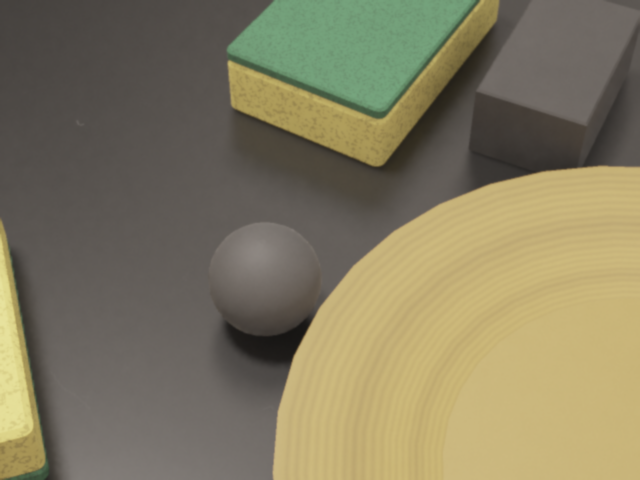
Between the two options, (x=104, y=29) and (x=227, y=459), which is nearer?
(x=227, y=459)

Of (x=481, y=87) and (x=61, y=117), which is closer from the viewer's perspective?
(x=481, y=87)

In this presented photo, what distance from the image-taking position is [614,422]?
15.14 inches

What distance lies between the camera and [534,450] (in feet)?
1.24

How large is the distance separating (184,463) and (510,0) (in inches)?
11.05

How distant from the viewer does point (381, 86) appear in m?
0.45

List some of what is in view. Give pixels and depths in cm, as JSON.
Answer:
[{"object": "ball", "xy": [264, 279], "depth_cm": 38.5}]

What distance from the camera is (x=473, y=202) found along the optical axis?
1.421 ft

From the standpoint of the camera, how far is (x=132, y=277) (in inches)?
17.00

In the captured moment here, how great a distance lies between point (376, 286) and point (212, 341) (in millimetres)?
62

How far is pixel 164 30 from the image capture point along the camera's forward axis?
52.8 centimetres

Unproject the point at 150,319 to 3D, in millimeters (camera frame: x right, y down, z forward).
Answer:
(-62, 29, 419)

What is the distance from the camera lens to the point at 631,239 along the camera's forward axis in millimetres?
429

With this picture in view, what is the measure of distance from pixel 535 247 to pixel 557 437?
0.253 ft

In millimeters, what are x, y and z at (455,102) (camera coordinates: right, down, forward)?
(58, -59, 495)

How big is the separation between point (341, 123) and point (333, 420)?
136 millimetres

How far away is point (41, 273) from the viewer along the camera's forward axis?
17.06 inches

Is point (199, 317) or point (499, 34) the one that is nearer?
point (199, 317)
